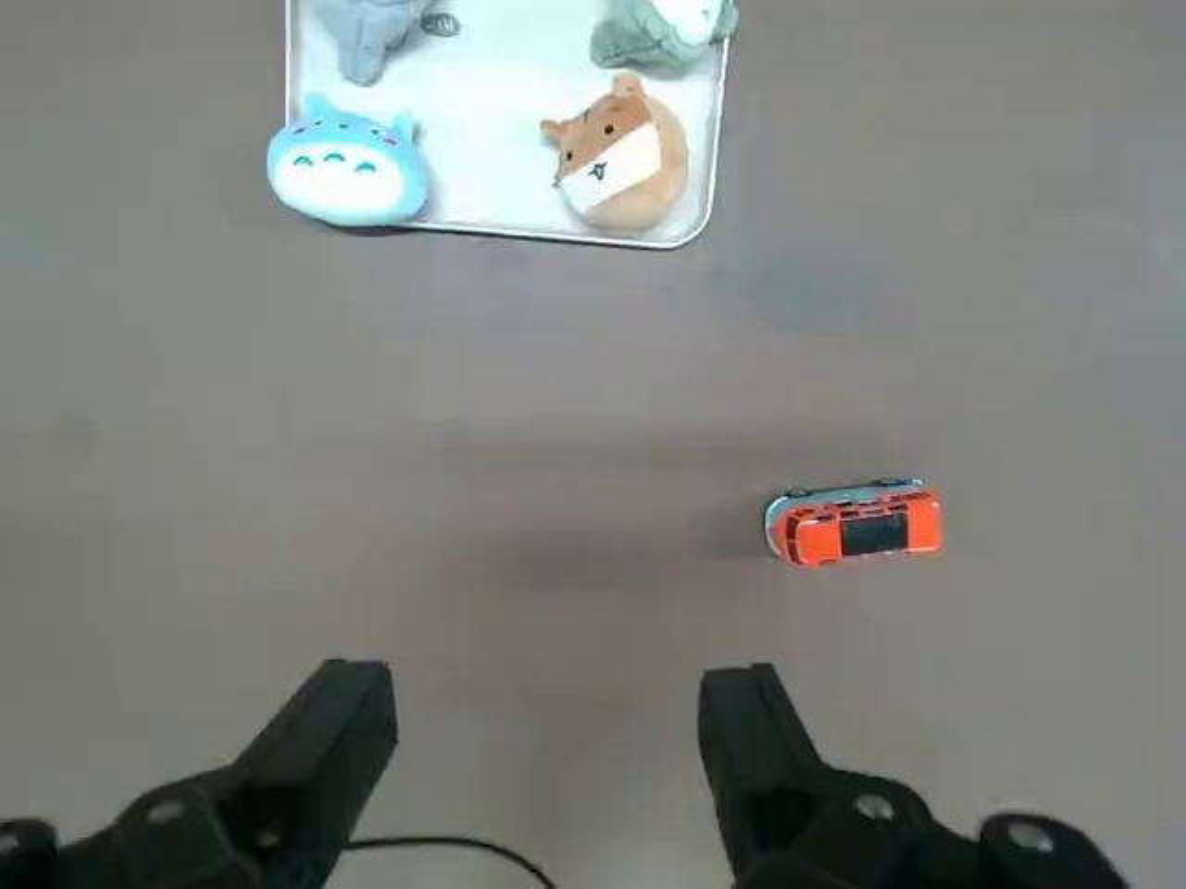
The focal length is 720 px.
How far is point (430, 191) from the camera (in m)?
0.515
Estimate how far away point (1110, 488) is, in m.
0.574
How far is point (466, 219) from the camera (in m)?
0.520
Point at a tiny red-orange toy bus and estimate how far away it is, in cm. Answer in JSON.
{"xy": [821, 526], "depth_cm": 52.2}
